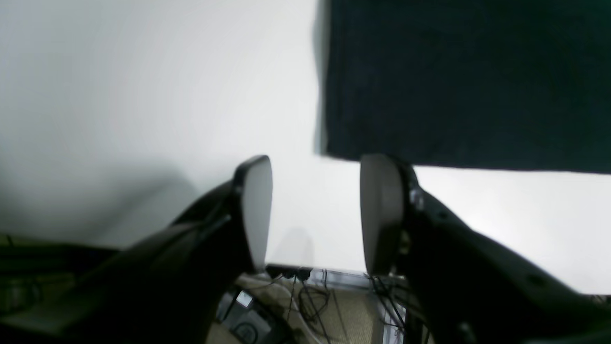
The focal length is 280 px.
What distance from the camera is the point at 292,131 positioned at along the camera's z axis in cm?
18.9

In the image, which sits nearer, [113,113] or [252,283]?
[113,113]

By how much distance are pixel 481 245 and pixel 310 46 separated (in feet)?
0.60

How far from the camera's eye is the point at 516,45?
20.3 cm

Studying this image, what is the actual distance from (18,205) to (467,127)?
0.978ft

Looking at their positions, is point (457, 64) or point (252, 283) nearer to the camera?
point (457, 64)

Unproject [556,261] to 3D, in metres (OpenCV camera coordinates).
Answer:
(0.166, 0.059, 0.174)

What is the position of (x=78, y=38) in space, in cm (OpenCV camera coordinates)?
(-16.3, -9.6, 21.0)

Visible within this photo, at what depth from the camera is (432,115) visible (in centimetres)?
19.2

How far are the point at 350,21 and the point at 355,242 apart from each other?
0.16m

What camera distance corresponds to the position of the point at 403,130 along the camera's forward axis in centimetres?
19.0

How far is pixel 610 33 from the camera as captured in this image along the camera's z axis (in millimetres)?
203

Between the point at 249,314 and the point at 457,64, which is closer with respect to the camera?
the point at 457,64

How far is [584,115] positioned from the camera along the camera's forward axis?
192 millimetres

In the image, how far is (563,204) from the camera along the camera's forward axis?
0.18m

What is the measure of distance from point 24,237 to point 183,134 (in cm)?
11.4

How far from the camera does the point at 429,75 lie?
19.7 centimetres

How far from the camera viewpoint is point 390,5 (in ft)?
0.70

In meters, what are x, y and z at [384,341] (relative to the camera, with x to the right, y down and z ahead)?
(0.227, 0.490, 0.789)

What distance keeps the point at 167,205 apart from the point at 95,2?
16.8cm

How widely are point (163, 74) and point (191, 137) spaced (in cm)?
5.2
